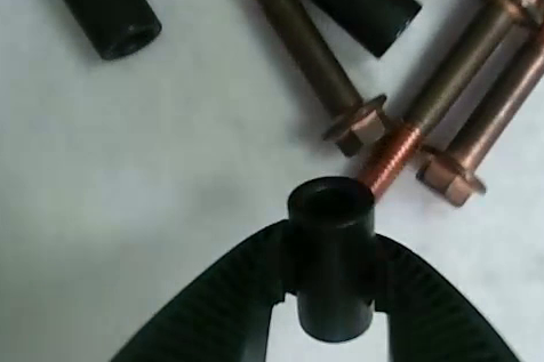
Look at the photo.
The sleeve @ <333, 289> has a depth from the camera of 119 mm.
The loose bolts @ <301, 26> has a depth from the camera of 136 mm.
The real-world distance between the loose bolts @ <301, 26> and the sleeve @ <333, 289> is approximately 68 mm.
